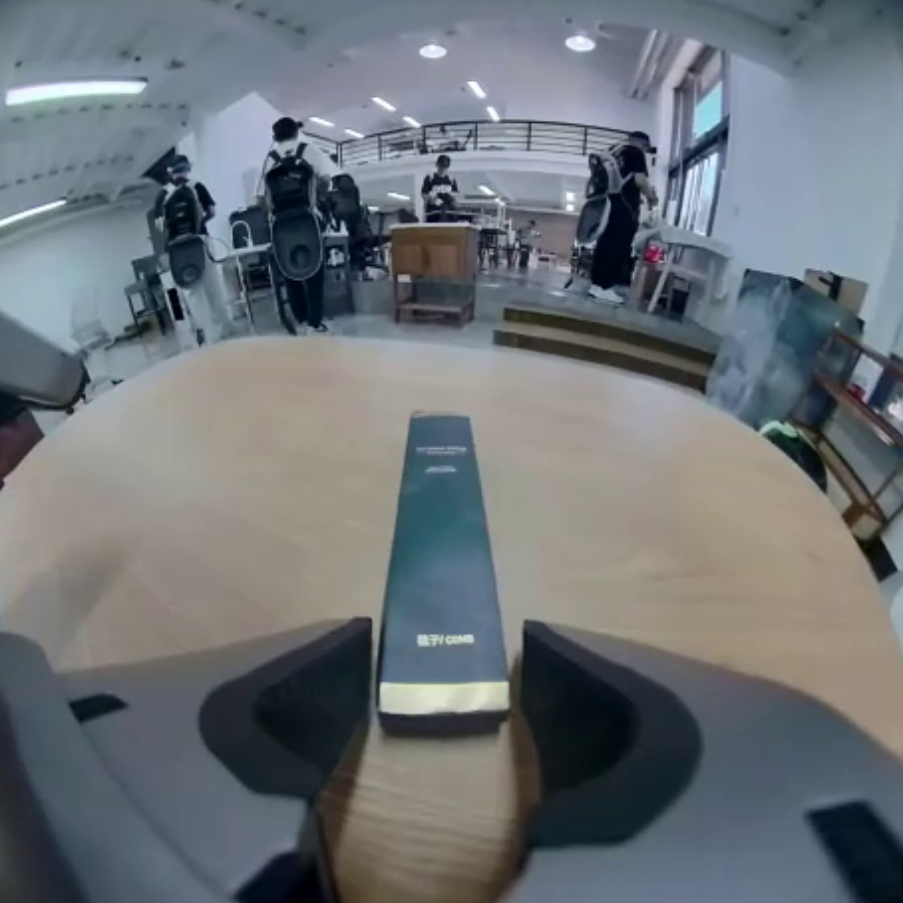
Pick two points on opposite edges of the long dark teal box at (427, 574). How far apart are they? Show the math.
Real span: about 3.8 cm
Endpoints: (388, 574), (494, 574)
Span in the image = 494 - 388 = 106 px
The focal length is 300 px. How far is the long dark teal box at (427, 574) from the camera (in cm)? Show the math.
Distance from the camera = focal length * real span / span in the image = 300 * 3.8 / 106 = 10.8 cm
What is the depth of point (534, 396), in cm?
28.0
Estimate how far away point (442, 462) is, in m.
0.14
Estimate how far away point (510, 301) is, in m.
2.19
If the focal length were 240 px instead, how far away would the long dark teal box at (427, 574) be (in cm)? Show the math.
Distance from the camera = focal length * real span / span in the image = 240 * 3.8 / 106 = 8.6 cm
